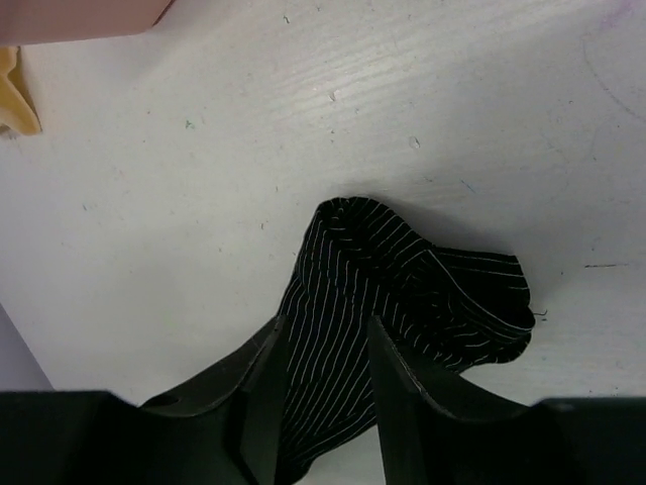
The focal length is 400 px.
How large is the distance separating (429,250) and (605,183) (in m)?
0.06

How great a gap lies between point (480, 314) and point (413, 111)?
0.08 metres

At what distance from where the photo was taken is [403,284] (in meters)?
0.16

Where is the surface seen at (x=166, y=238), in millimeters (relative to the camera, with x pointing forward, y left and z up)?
(275, 115, 7)

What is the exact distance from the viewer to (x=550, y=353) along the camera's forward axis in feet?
0.55

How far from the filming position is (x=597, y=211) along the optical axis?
135 millimetres

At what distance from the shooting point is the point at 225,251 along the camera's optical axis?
248 mm

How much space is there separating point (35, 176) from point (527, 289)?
1.263 feet

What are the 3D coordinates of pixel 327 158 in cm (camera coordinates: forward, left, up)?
(18.1, 0.2, 4.1)

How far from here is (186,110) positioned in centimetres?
21.3

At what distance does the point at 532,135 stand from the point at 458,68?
0.04m

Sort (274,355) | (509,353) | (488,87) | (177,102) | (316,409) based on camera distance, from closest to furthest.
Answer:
(274,355)
(488,87)
(509,353)
(177,102)
(316,409)

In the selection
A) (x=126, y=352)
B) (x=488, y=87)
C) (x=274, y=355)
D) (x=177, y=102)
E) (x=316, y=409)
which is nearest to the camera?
(x=274, y=355)

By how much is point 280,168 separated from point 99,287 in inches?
10.45

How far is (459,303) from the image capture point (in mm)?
152

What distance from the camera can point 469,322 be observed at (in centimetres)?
15.2

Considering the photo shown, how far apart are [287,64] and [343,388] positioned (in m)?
0.17

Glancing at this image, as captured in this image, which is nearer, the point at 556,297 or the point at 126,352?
the point at 556,297

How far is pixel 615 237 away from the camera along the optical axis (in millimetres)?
136

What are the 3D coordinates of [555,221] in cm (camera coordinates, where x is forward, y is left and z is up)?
(14.3, -8.2, 1.0)

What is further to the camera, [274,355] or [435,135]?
[435,135]

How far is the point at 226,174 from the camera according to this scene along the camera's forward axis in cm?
21.8

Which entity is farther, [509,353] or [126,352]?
[126,352]
